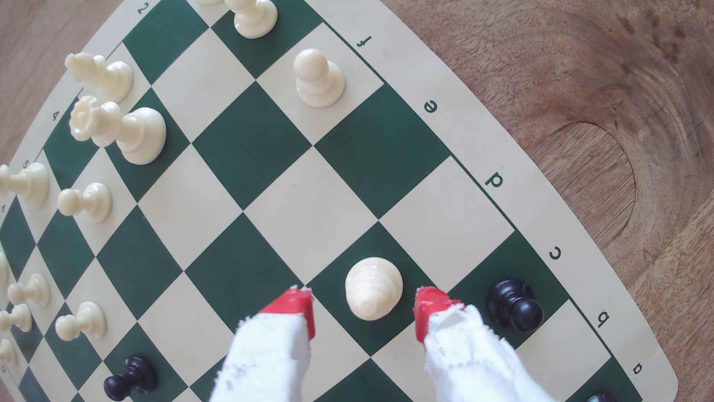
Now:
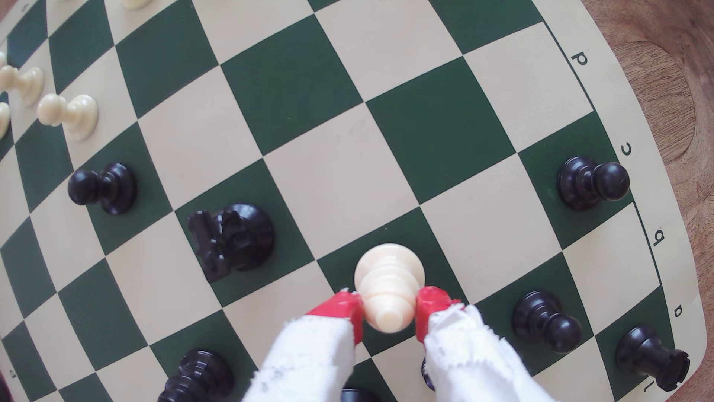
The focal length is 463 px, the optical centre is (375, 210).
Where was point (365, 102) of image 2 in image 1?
[304, 285]
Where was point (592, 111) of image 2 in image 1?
[514, 230]
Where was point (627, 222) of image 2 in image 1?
[566, 317]
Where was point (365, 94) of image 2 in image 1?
[302, 279]
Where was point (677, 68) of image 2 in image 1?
[609, 137]
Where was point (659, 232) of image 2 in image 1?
[603, 314]
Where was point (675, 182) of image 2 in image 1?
[616, 260]
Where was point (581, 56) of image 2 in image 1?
[496, 177]
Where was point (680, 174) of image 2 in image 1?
[622, 250]
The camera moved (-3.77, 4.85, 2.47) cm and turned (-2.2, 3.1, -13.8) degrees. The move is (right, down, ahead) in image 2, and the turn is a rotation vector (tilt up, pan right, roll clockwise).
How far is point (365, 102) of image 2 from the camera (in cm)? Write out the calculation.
Same point in image 1: (304, 285)
Lens distortion: small
With the camera's turn undone = (304, 285) rotated by (2.2, -3.1, 13.8) degrees = (265, 246)
Disparity in y = 246 - 102 = 144 px
Pixels from centre = 246 - 210 = 36 px
Depth = (focal length * move down - pixels from centre * move ahead) / disparity = (463 * 4.85 - 36 * 2.47) / 144 = (2245.55 - 88.92) / 144 = 2156.63 / 144 = 15.0 cm
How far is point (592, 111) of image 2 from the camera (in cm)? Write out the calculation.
Same point in image 1: (514, 230)
Lens distortion: too large to triangulate
Depth ~ 14.5 cm
